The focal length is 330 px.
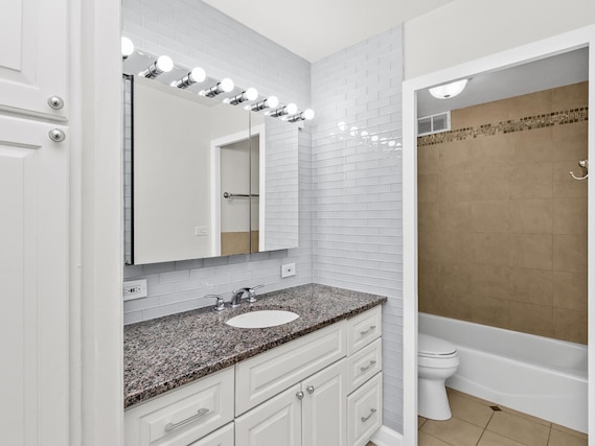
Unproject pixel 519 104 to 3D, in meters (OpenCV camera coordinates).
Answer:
(1.89, -1.01, 2.84)

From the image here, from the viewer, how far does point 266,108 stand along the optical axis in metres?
2.01

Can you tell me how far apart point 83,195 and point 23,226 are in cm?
12

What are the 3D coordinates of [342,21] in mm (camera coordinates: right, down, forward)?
(259, -1169, 1907)

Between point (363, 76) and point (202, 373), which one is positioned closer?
point (202, 373)

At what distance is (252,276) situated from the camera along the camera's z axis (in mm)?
2008

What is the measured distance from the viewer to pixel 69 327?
692 millimetres

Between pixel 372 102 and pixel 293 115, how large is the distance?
1.69ft

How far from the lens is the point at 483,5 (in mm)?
1654

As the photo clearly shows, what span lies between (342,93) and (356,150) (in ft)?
1.37

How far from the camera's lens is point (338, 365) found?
165 cm

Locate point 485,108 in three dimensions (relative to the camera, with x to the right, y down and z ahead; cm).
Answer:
(172, -105, 302)

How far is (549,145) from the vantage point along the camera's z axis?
270cm

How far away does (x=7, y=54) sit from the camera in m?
0.62

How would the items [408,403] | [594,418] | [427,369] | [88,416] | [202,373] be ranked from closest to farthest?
1. [88,416]
2. [202,373]
3. [594,418]
4. [408,403]
5. [427,369]

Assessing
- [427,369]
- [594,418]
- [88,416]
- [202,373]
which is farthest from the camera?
[427,369]

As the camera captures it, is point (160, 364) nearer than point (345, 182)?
Yes

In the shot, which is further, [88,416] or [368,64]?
[368,64]

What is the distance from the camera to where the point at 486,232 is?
3056mm

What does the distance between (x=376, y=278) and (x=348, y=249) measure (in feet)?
0.88

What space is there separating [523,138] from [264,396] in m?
2.93

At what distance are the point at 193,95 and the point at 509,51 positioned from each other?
1.55 m

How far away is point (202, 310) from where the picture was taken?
66.6 inches
